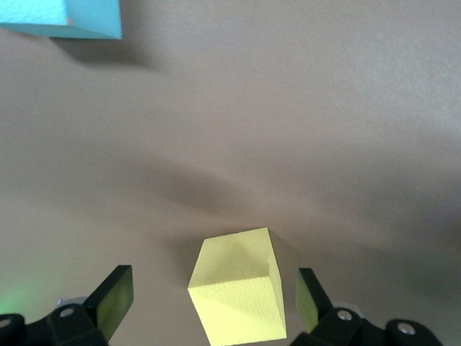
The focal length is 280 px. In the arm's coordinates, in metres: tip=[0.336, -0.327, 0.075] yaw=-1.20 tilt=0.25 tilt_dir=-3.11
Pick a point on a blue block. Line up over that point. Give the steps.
Blue block: at (52, 18)
Going straight down, the gripper lands at: (229, 215)
Error right in the image ≈ -0.085 m
Error up in the image ≈ 0.145 m
Image right, in the arm's axes = (cos(yaw), sin(yaw)) = (cos(-1.20), sin(-1.20)) = (0.362, -0.932)
Image up, in the arm's axes = (-sin(yaw), cos(yaw)) = (0.932, 0.362)
Move = error right × image right + error up × image up = -0.085 × (0.362, -0.932) + 0.145 × (0.932, 0.362) = (0.104, 0.132) m
Target = tip + move = (0.336, -0.327) + (0.104, 0.132) = (0.440, -0.195) m
Distance to move = √(0.104² + 0.132²) = 0.168 m
Lined up before moving (within 0.02 m)? 0.168 ≥ 0.02, so no
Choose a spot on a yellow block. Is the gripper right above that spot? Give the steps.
Yellow block: at (234, 288)
Going straight down, the gripper lands at: (229, 215)
Error right in the image ≈ 0.009 m
Error up in the image ≈ -0.024 m
Image right, in the arm's axes = (cos(yaw), sin(yaw)) = (cos(-1.20), sin(-1.20)) = (0.362, -0.932)
Image up, in the arm's axes = (-sin(yaw), cos(yaw)) = (0.932, 0.362)
Move = error right × image right + error up × image up = 0.009 × (0.362, -0.932) + (-0.024) × (0.932, 0.362) = (-0.019, -0.017) m
Target = tip + move = (0.336, -0.327) + (-0.019, -0.017) = (0.317, -0.344) m
Distance to move = √((-0.019)² + (-0.017)²) = 0.025 m
Lined up (within 0.02 m)? 0.025 ≥ 0.02, so no
